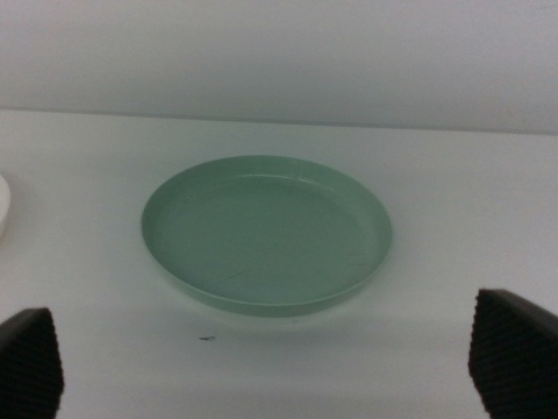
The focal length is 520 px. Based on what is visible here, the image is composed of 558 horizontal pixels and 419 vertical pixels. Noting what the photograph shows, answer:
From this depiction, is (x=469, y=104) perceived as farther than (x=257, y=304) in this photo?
Yes

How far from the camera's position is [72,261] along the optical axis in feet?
1.206

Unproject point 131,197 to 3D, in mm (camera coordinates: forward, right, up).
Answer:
(442, -126, 10)

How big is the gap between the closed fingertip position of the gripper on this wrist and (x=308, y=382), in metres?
0.199

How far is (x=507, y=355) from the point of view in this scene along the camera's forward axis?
11.3cm

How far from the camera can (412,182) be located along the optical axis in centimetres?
50.2

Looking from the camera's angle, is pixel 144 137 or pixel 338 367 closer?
pixel 338 367

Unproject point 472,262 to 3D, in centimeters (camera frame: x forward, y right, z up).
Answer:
(41.0, 14.5, -4.0)

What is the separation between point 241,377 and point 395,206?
8.88 inches

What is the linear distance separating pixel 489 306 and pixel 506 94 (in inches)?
22.18

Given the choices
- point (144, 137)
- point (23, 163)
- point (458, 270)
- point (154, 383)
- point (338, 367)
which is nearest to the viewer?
point (154, 383)

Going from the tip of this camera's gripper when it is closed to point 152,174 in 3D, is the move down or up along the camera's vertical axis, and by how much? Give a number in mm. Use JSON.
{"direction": "up", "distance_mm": 65}

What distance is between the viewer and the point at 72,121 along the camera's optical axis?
55.1cm

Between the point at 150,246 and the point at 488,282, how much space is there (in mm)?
246

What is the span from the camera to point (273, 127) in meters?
0.579

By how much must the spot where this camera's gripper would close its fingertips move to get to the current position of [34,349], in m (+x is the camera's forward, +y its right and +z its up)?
(-0.017, -0.047, 0.005)

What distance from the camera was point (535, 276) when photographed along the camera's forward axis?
15.83 inches

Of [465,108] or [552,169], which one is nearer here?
[552,169]

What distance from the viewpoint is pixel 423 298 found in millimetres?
372

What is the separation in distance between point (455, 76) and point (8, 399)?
601 mm

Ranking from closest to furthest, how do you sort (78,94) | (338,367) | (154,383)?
(154,383) < (338,367) < (78,94)

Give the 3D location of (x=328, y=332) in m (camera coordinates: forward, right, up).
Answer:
(0.338, 0.031, -0.078)

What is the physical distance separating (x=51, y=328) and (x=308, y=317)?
0.815 ft

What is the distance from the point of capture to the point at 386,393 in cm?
30.5

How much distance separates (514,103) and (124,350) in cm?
52.4

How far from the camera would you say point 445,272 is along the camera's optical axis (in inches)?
15.62

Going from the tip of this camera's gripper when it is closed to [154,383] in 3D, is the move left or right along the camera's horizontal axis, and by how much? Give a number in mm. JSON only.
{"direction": "left", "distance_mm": 69}
